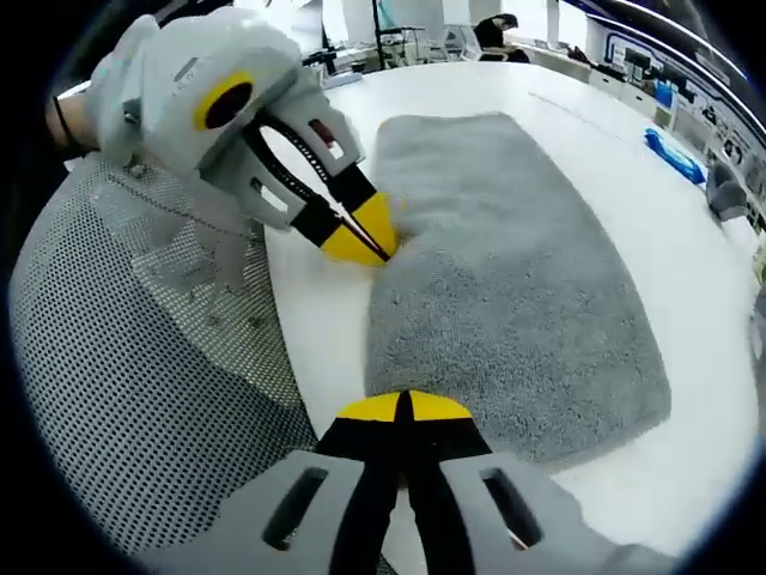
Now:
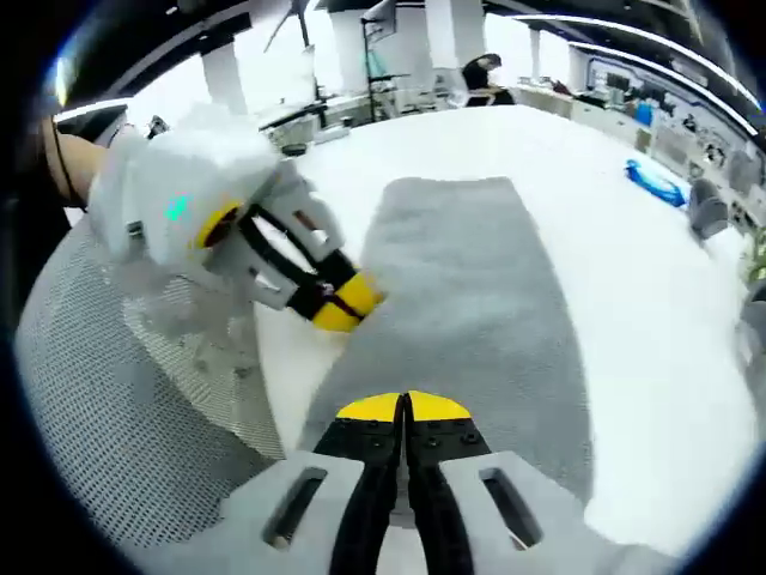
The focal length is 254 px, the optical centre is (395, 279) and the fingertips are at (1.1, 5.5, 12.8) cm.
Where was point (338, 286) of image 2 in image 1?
[353, 209]
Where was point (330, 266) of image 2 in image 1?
[346, 183]
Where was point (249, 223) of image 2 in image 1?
[256, 133]
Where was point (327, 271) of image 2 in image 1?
[341, 189]
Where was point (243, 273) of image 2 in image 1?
[246, 185]
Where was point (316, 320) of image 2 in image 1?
[327, 247]
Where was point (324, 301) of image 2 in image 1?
[337, 225]
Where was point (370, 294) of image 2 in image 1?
[389, 220]
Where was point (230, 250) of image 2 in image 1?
[233, 160]
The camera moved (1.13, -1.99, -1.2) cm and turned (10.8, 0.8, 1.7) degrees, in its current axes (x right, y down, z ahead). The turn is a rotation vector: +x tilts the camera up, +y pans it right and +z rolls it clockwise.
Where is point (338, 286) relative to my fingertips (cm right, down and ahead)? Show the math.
Same point in image 1: (353, 209)
Lens distortion: too large to triangulate
Estimated depth: about 16.8 cm
Right of the camera = (x - centre x) * depth / focal length = (338 - 395) * 16.8 / 254 = -3.8 cm
Down from the camera = (y - centre y) * depth / focal length = (286 - 279) * 16.8 / 254 = 0.5 cm
Offset = (right, down, depth) - fingertips = (-3.8, 0.5, 16.8) - (1.1, 5.5, 12.8) = (-4.9, -5.0, 4.0) cm
Between the fingers? no
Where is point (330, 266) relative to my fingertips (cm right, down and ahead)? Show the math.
Same point in image 1: (346, 183)
Lens distortion: too large to triangulate
Estimated depth: about 16.3 cm
Right of the camera = (x - centre x) * depth / focal length = (330 - 395) * 16.3 / 254 = -4.2 cm
Down from the camera = (y - centre y) * depth / focal length = (266 - 279) * 16.3 / 254 = -0.8 cm
Offset = (right, down, depth) - fingertips = (-4.2, -0.8, 16.3) - (1.1, 5.5, 12.8) = (-5.3, -6.3, 3.5) cm
Between the fingers? no
